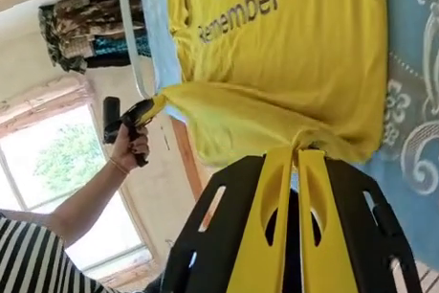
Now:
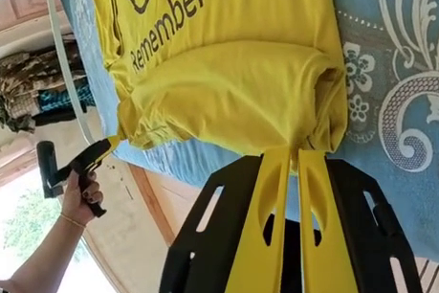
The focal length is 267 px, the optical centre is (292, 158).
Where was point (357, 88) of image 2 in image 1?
[392, 118]
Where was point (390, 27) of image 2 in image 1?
[427, 78]
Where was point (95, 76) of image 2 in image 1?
[156, 33]
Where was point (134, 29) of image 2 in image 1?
[205, 7]
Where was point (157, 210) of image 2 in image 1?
[190, 162]
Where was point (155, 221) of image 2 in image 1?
[186, 172]
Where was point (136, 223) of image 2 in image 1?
[168, 172]
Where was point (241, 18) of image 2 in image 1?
[309, 33]
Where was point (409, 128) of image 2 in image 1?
[424, 160]
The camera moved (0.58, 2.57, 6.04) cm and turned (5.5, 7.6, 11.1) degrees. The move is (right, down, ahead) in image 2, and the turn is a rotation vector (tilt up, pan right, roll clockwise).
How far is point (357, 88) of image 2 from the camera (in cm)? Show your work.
Match in image 1: (392, 118)
Lens distortion: small
Corrected for the turn = (392, 118) rotated by (-5.5, -7.6, -11.1) degrees = (346, 131)
Parallax in y = 131 − 88 = 43 px
Pixels from centre = 131 − 158 = -27 px
Depth = (focal length × move down − pixels from centre × move ahead) / parallax = (267 × 2.57 − (-27) × 6.04) / 43 = (686.19 − (-163.08)) / 43 = 849.27 / 43 = 19.8 cm
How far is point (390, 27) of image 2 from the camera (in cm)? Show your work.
Match in image 1: (427, 78)
Lens distortion: too large to triangulate
Depth ≈ 16.8 cm
